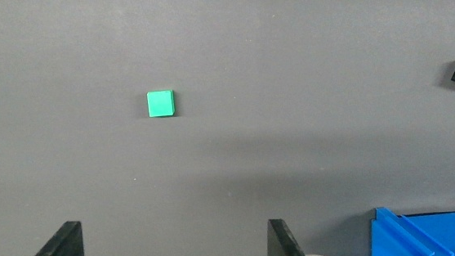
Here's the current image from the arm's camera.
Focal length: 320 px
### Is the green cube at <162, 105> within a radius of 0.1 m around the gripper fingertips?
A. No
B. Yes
A.

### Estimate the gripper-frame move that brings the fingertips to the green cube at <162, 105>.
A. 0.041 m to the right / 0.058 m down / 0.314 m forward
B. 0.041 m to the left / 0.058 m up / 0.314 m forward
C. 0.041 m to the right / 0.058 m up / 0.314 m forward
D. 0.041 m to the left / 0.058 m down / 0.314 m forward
B.

